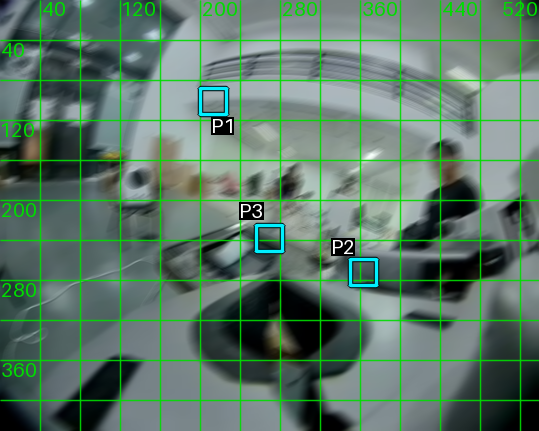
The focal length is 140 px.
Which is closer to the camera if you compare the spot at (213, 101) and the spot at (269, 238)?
The spot at (269, 238) is the nearer one.
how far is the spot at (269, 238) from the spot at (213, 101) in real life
Somewhere around 390.2 centimeters.
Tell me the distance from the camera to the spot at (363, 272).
Approximately 9.6 centimeters.
